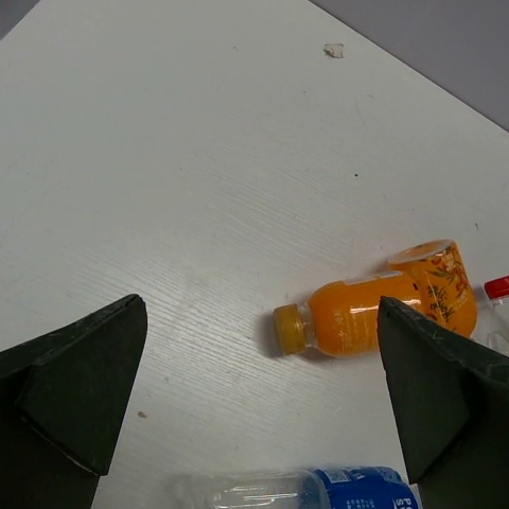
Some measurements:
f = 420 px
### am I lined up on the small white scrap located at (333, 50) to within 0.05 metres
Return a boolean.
false

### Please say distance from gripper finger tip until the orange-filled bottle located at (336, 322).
The gap is 18.8 centimetres.

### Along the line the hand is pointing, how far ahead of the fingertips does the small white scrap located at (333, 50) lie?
42.1 centimetres forward.

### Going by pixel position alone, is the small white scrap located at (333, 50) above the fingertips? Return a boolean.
True.

